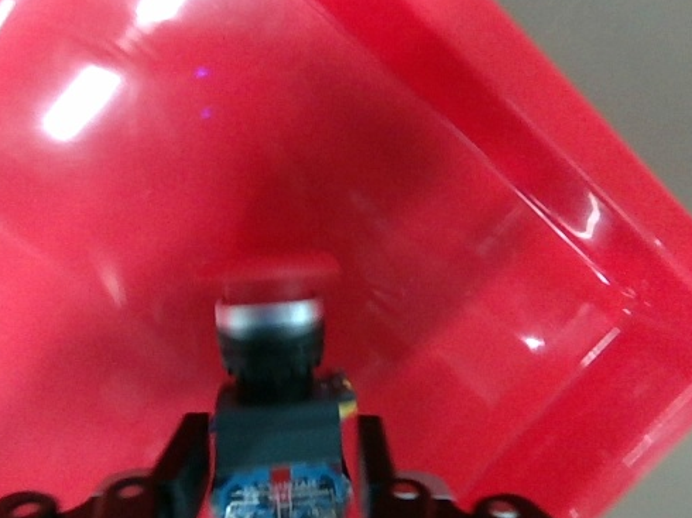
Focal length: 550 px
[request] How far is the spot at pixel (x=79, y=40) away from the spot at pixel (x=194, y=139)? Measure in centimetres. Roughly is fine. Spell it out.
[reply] Four centimetres
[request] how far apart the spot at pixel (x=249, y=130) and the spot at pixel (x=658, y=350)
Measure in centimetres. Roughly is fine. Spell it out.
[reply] Sixteen centimetres
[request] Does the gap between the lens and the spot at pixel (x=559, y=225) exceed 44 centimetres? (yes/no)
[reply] No
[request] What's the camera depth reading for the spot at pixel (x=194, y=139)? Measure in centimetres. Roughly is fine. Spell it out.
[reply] Fifteen centimetres
